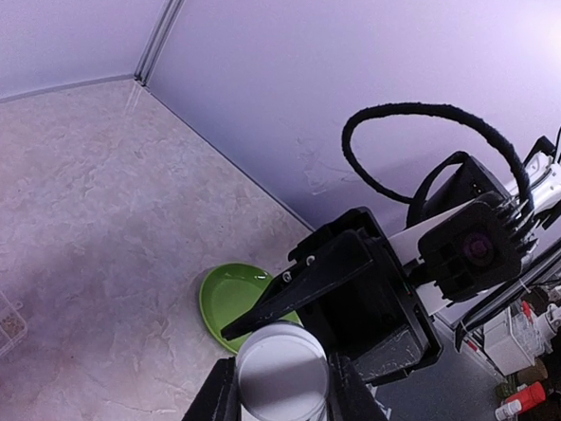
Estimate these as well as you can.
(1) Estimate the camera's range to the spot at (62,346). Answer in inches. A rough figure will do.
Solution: Roughly 11 inches.
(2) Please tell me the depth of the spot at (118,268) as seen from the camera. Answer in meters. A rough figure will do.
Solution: It's about 0.39 meters away.
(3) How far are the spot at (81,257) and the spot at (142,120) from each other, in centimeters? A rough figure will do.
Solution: They're about 36 centimeters apart.
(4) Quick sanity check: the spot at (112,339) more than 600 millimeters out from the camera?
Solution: No
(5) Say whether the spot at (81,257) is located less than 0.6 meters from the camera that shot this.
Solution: Yes
